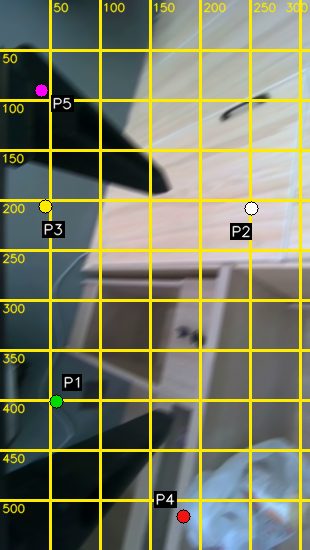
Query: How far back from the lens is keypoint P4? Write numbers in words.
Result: Eighteen inches.
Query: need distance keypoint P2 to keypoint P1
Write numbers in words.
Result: Thirty-three inches.
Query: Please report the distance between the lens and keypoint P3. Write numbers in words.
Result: Thirty-six inches.
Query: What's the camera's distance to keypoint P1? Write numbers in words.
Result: Thirty-seven inches.
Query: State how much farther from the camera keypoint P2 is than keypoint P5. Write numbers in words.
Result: Nineteen inches.
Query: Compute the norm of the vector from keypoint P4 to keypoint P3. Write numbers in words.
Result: Thirty-three inches.
